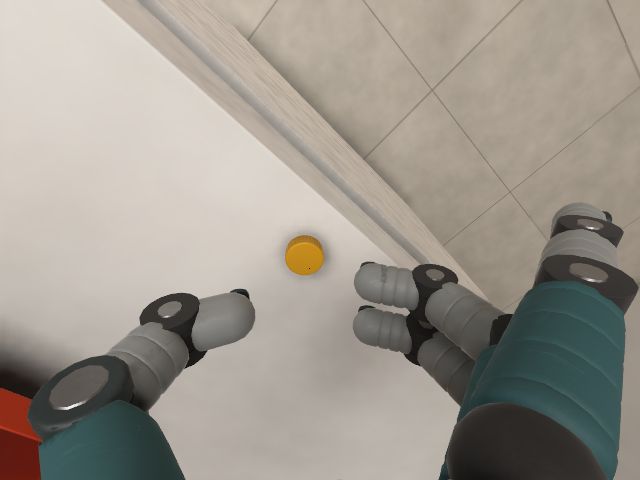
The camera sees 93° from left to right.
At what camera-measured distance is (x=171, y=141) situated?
18.8cm

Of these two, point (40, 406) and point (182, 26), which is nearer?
point (40, 406)

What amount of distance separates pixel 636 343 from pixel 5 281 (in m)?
1.928

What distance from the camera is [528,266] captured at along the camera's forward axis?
1.324 m

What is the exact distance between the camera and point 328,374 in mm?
296

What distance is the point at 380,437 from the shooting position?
1.151 feet

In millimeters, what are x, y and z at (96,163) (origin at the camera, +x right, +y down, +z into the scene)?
(-139, -48, 191)

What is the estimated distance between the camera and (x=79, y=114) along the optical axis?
0.583 feet

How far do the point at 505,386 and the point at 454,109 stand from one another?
3.728ft

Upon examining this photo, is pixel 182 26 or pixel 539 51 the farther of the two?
pixel 539 51

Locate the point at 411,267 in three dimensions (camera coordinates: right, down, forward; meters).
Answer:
(0.083, 0.025, 0.279)

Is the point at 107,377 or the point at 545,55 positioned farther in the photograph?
the point at 545,55

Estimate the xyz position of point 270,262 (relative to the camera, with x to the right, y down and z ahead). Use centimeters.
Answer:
(-3.8, 1.7, 23.3)

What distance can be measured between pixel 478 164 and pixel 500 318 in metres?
1.168

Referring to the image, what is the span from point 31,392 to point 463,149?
1189mm

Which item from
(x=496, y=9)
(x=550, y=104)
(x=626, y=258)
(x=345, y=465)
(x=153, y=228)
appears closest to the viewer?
(x=153, y=228)

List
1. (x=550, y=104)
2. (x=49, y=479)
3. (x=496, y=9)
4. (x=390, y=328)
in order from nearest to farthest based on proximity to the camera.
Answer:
(x=49, y=479) < (x=390, y=328) < (x=496, y=9) < (x=550, y=104)

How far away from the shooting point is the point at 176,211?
0.209 metres

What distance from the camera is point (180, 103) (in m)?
0.178

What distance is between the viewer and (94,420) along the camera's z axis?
7.4cm

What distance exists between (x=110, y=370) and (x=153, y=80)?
0.512 ft

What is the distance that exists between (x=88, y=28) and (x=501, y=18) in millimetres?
1119

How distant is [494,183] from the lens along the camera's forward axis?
1.135 meters
